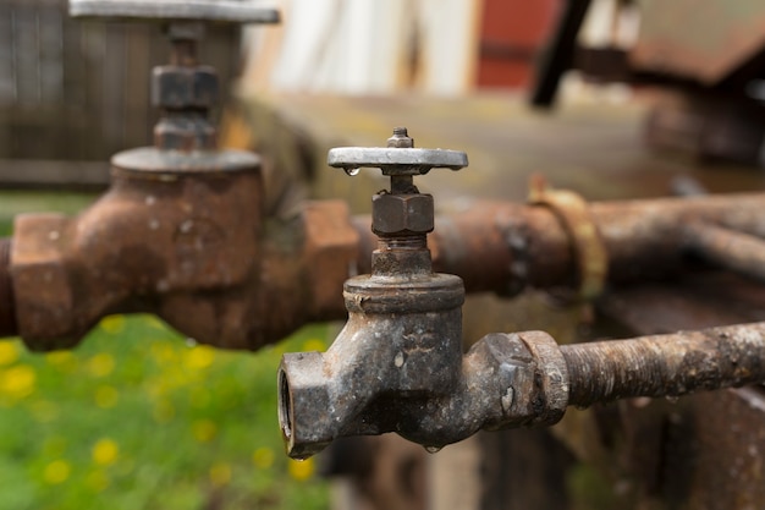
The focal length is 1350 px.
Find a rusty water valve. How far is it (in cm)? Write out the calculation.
Location: (381, 313)
Opposite edges: (318, 450), (433, 149)
Span in pixels = √((433 - 318)² + (450 - 149)²) = 322 px
Actual span ≈ 10.9 cm
Depth = focal length × actual span / span in pixels = 1350 × 10.9 / 322 = 45.7 cm
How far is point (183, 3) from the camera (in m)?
0.607
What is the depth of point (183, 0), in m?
0.608
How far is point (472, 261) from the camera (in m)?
0.615
